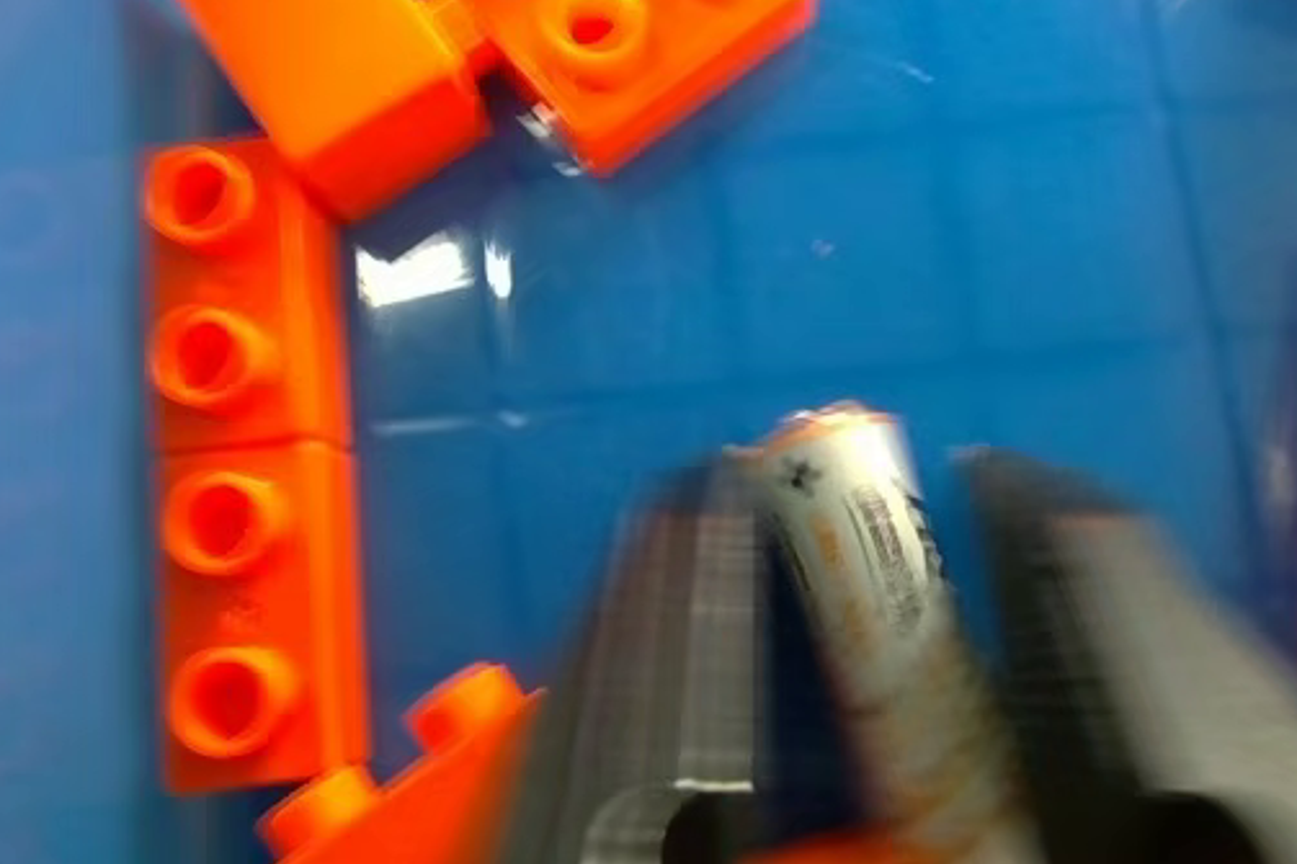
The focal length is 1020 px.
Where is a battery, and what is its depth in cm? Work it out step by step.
Pixel: (924, 728)
Edge pixels: (839, 705), (975, 657)
Span in pixels = √((975 − 839)² + (705 − 657)²) = 144 px
Actual span ≈ 1.3 cm
Depth = focal length × actual span ÷ span in pixels = 1020 × 1.3 ÷ 144 = 9.2 cm
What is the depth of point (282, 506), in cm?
9.7
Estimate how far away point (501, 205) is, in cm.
11.3
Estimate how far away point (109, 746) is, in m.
0.094
